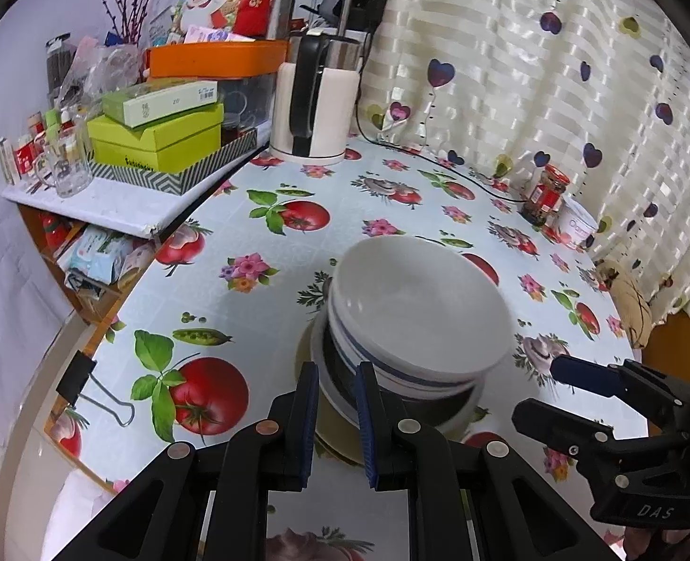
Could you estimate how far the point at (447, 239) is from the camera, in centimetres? Around 40.1 cm
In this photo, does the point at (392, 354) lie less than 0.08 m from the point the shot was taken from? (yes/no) No
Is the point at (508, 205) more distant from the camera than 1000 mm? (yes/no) No
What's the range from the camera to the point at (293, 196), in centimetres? Around 39.6 cm
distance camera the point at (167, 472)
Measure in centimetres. Around 5.1 cm
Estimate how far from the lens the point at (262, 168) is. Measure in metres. Around 0.442 m
